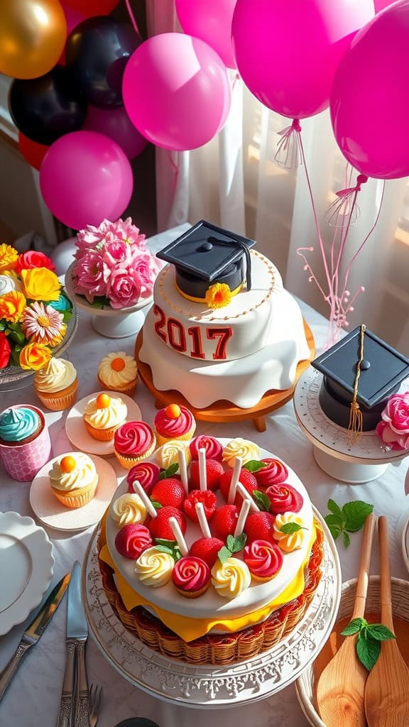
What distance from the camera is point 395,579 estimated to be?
1092mm

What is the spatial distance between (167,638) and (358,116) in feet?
2.77

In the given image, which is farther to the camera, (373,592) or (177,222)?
(177,222)

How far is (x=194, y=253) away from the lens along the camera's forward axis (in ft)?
4.18

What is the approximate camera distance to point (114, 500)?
1.05 m

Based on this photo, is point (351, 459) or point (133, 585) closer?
point (133, 585)

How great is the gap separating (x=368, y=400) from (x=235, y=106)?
1.12 metres

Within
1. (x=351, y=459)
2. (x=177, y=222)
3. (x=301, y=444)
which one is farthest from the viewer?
(x=177, y=222)

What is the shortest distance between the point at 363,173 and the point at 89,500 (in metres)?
0.79

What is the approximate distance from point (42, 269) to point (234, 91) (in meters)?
0.83

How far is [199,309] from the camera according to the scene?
129 cm

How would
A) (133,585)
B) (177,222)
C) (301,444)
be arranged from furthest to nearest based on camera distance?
(177,222) → (301,444) → (133,585)

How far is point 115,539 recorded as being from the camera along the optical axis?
1000mm

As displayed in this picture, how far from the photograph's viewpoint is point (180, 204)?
2.21 m

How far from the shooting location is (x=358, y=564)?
3.82ft

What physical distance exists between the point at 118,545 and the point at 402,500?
59 centimetres

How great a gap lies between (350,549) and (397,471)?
0.71ft

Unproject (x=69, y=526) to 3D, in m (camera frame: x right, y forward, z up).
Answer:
(-0.26, 1.22, -0.31)

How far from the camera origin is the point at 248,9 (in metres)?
1.11

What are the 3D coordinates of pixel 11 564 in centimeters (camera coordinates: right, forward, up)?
(-34, 114, -36)

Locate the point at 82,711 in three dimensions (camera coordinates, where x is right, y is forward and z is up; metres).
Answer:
(-0.19, 1.01, -0.55)

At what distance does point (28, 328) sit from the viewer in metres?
1.33
